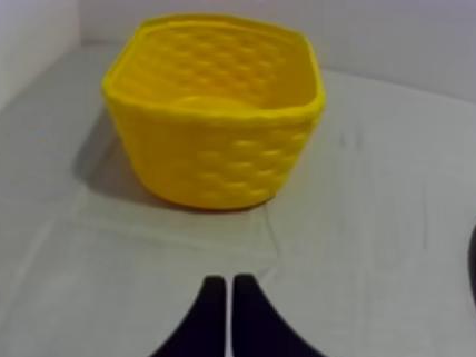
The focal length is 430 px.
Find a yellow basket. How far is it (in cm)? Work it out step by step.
Pixel: (217, 167)
Endpoints: (108, 109), (322, 114)
Apparent span = sqrt((322 - 108)**2 + (114 - 109)**2) = 214 px
Real span ~ 17.8 cm
Depth = focal length * real span / apparent span = 430 * 17.8 / 214 = 35.8 cm
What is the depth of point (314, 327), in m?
0.325
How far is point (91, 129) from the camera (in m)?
0.517
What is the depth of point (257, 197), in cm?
39.9
